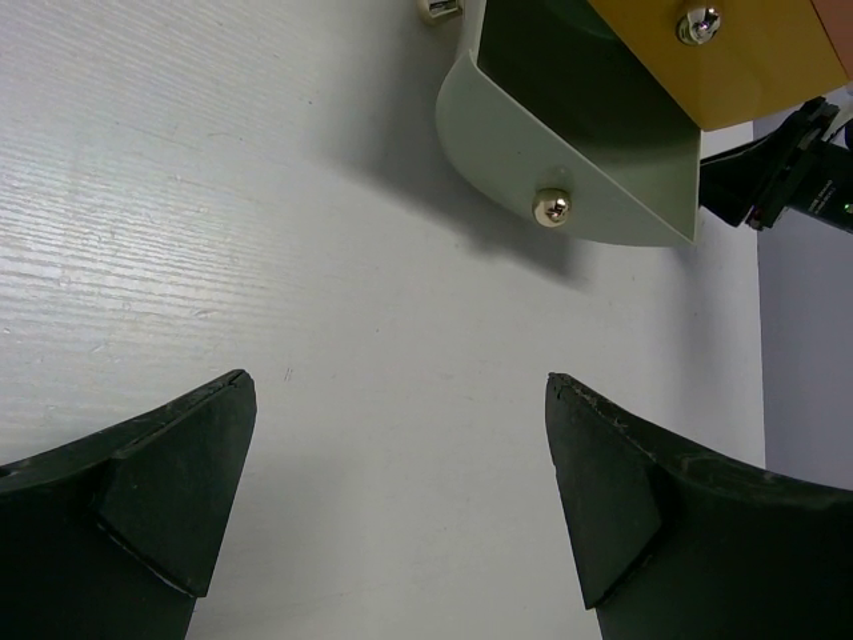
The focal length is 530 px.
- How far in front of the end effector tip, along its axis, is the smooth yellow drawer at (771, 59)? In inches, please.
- 8.4 in
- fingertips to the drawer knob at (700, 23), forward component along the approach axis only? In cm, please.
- 20.0 cm
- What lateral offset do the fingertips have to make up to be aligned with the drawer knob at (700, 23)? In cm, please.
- Right by 14.6 cm
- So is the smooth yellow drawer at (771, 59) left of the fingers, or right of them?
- Right
